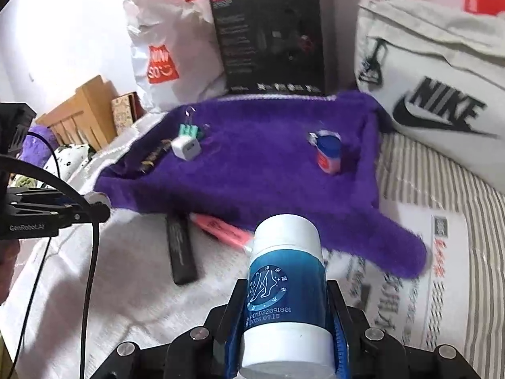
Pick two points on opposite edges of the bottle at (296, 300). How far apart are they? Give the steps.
Actual size ≈ 3.2 cm
Edges: (246, 300), (327, 300)
Size in the image = 327 - 246 = 81 px
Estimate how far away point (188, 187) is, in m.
0.213
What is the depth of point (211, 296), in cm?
18.0
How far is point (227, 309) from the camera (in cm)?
8.8
